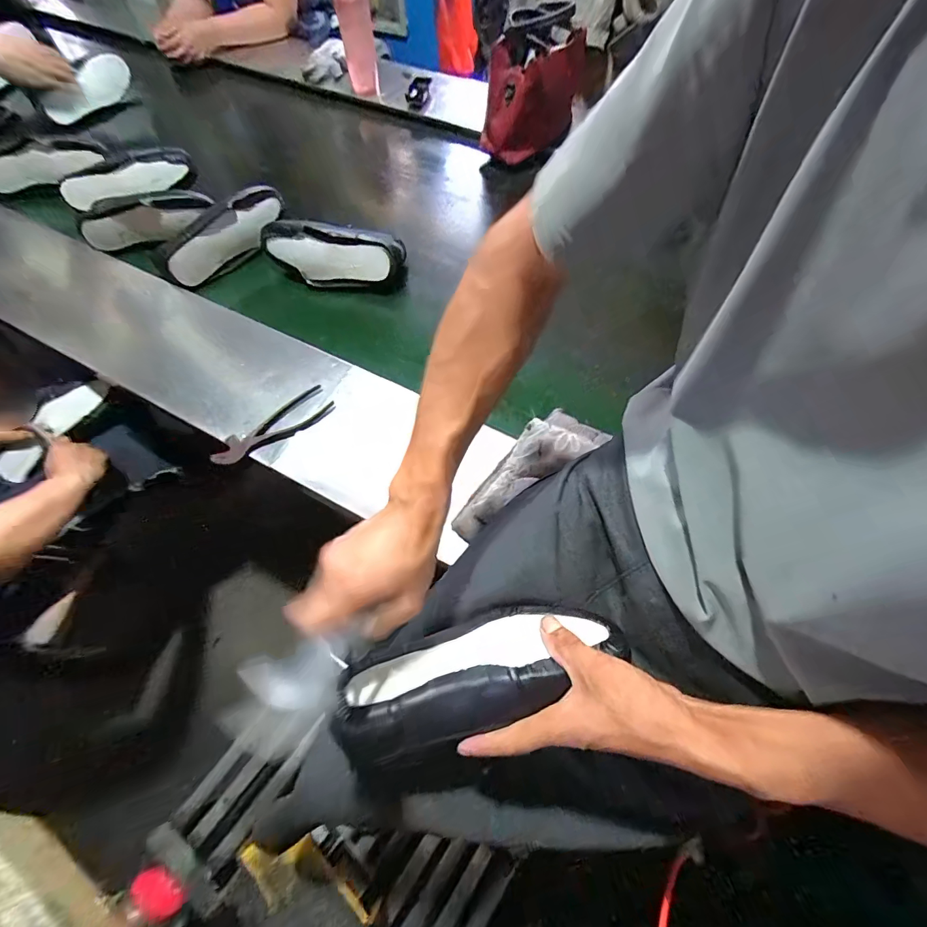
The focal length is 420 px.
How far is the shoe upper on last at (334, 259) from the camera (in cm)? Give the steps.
Endpoints: (263, 249), (406, 266)
Real size: about 28.5 cm
Size in pixels = sqrt((406 - 263)^2 + (266 - 249)^2) = 144 px
Depth = focal length * real size / size in pixels = 420 * 28.5 / 144 = 83.1 cm
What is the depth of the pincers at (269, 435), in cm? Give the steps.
Endpoints: (210, 458), (321, 391)
Real size: about 20.9 cm
Size in pixels = sqrt((321 - 210)^2 + (458 - 391)^2) = 130 px
Depth = focal length * real size / size in pixels = 420 * 20.9 / 130 = 67.5 cm
